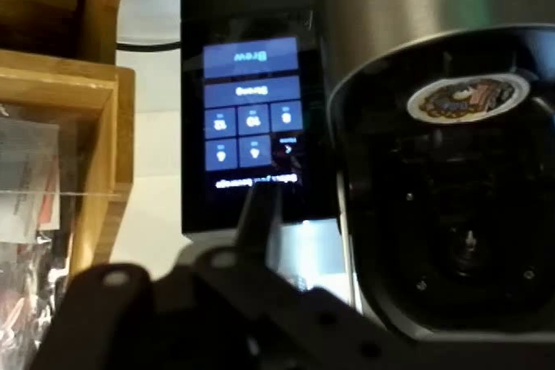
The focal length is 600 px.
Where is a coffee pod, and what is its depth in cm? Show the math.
Position in the image: (468, 98)
Opposite edges: (406, 106), (529, 92)
Size in pixels = √((529 - 406)² + (106 - 92)²) = 124 px
Physical size ≈ 5.2 cm
Distance = focal length × physical size / size in pixels = 600 × 5.2 / 124 = 25.2 cm
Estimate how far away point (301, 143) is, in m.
0.316
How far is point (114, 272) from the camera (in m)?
0.106
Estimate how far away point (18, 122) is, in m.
0.258
